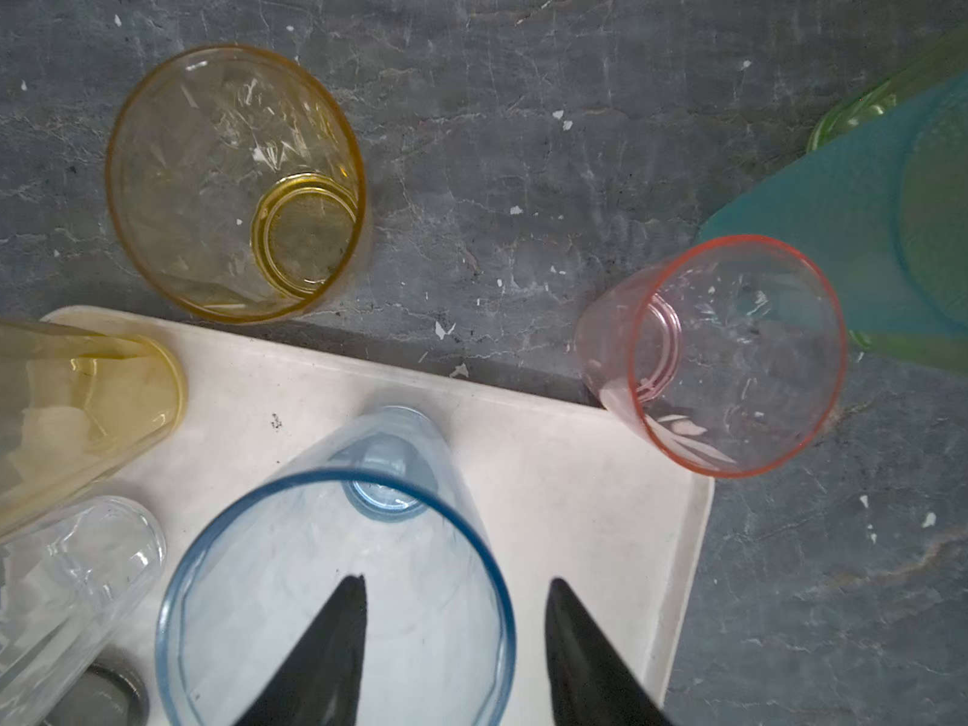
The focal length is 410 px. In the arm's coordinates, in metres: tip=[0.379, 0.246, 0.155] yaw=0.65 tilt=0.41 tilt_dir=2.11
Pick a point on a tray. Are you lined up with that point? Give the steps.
Tray: pixel (591, 510)
Spot straight below the gripper: (440, 443)
Error right in the picture ≈ 0.091 m
Error up in the picture ≈ -0.041 m
Picture right, in the arm's axes = (cos(yaw), sin(yaw)) = (cos(0.65), sin(0.65)) = (0.796, 0.605)
Picture up, in the arm's axes = (-sin(yaw), cos(yaw)) = (-0.605, 0.796)
Move = error right × picture right + error up × picture up = 0.091 × (0.796, 0.605) + (-0.041) × (-0.605, 0.796) = (0.097, 0.022) m
Target = tip + move = (0.379, 0.246) + (0.097, 0.022) = (0.476, 0.268) m
Length of the move = √(0.097² + 0.022²) = 0.099 m
Lined up (within 0.02 m)? 0.099 ≥ 0.02, so no
